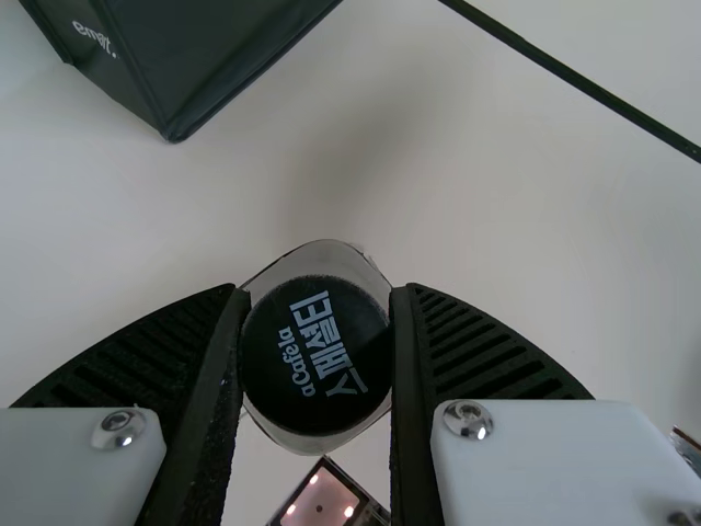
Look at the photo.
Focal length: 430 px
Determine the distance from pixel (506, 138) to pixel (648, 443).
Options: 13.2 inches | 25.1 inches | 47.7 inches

13.2 inches

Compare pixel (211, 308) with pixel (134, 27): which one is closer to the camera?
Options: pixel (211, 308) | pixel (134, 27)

pixel (211, 308)

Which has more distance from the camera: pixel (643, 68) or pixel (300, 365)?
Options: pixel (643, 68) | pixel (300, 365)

pixel (643, 68)

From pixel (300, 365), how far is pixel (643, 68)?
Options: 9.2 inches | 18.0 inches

18.0 inches

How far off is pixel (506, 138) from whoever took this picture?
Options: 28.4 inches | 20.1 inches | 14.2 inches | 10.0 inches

14.2 inches

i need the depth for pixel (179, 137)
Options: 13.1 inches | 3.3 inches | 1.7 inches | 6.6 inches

13.1 inches

